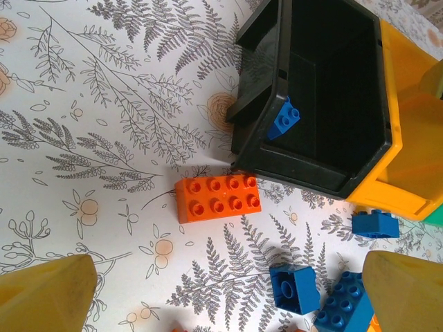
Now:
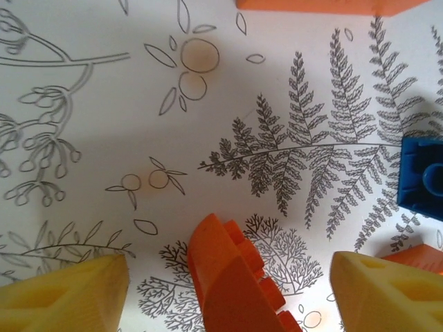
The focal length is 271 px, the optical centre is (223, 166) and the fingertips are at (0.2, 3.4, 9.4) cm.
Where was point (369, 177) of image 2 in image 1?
[256, 293]
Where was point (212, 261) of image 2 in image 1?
out of view
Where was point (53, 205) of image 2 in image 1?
out of view
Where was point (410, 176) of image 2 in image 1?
[278, 289]
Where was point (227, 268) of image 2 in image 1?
out of view
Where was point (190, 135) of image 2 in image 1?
[161, 286]
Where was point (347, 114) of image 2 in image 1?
[237, 262]
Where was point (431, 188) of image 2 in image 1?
[285, 294]
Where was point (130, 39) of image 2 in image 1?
[132, 245]
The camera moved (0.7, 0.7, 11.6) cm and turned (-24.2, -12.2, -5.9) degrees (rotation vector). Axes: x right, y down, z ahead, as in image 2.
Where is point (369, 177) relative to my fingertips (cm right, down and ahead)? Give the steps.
In image 1: (256, 293)
Lens distortion: small
Corrected for the turn = (256, 293) rotated by (24.2, 12.2, 5.9) degrees = (304, 178)
Disparity in x = 304 - 369 = -65 px
Pixels from centre = 304 - 223 = 81 px
Depth = (focal length * move right - pixels from centre * move ahead) / disparity = (271 * 0.7 - 81 * 11.6) / (-65) = (189.7 - 939.6) / (-65) = -749.9 / (-65) = 11.5 cm
Right of the camera = (x - centre x) * depth / focal length = (369 - 223) * 11.5 / 271 = 6.2 cm
Down from the camera = (y - centre y) * depth / focal length = (177 - 166) * 11.5 / 271 = 0.5 cm
From the fingertips = (right, down, depth) - fingertips = (6.2, 0.5, 11.5) - (0.2, 3.4, 9.4) = (6.0, -2.9, 2.1) cm
Between the fingers? no
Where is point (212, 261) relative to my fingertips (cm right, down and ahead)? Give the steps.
In image 1: out of view, so can't triangulate
Depth ~ 8.0 cm
Right of the camera = (x - centre x) * depth / focal length = (212 - 223) * 8.0 / 271 = -0.3 cm
Down from the camera = (y - centre y) * depth / focal length = (261 - 166) * 8.0 / 271 = 2.8 cm
From the fingertips = (right, down, depth) - fingertips = (-0.3, 2.8, 8.0) - (0.2, 3.4, 9.4) = (-0.5, -0.6, -1.4) cm
Between the fingers? maybe
